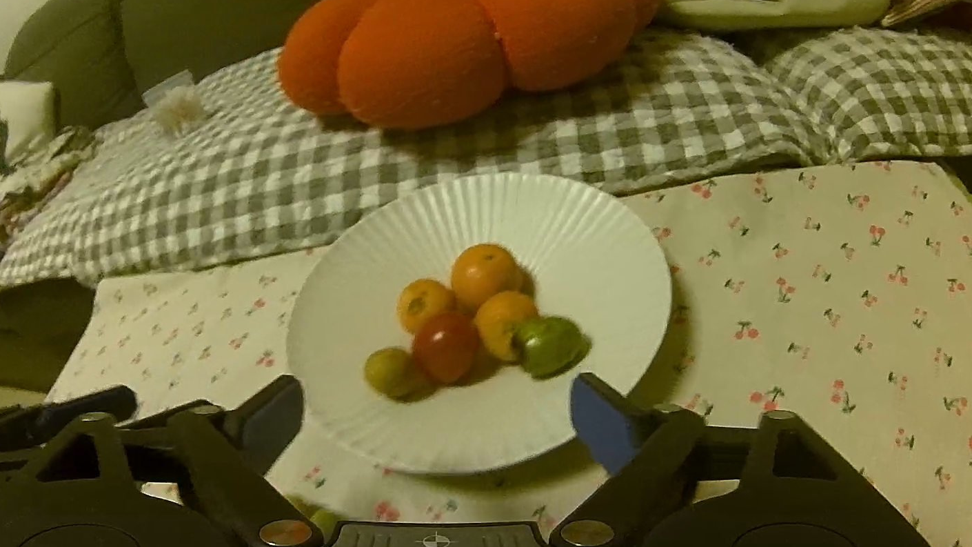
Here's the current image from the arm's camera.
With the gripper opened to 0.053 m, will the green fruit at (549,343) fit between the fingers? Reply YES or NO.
YES
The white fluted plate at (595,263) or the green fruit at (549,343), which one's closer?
green fruit
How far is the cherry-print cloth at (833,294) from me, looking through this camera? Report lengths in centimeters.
23.1
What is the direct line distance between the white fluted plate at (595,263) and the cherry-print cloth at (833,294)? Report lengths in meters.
0.148
